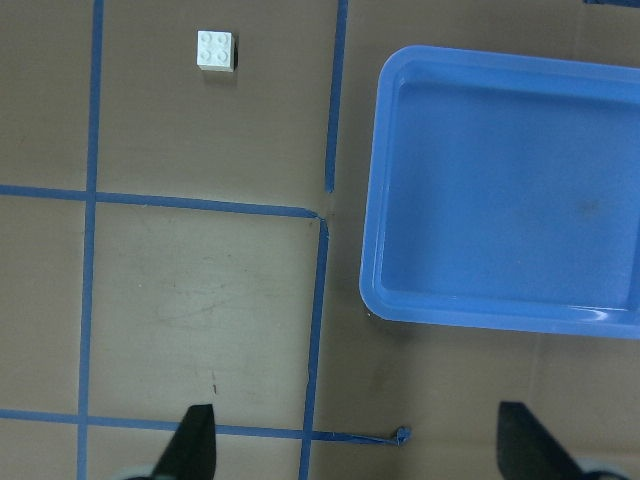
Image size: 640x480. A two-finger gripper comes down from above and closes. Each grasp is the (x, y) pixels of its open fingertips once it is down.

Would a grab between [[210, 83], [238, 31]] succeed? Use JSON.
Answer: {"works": true}

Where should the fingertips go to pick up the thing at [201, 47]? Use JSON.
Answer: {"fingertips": [[189, 52], [245, 55]]}

